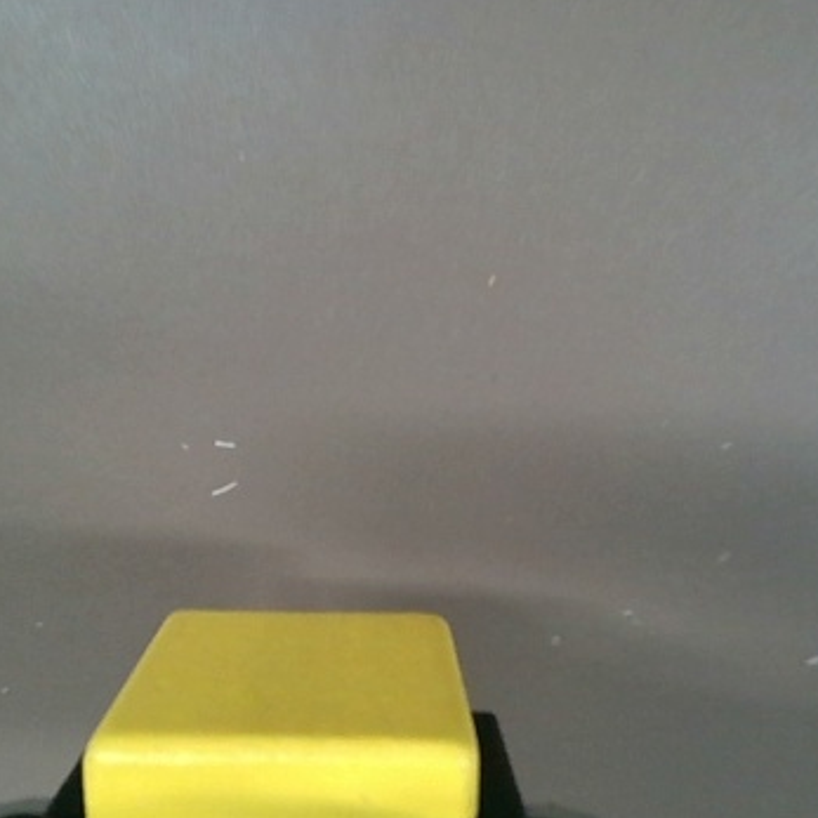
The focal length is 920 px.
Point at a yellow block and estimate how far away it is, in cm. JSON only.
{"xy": [281, 762], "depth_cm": 11.9}
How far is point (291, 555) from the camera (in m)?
0.214
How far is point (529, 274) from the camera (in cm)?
20.1
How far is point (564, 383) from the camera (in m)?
0.205
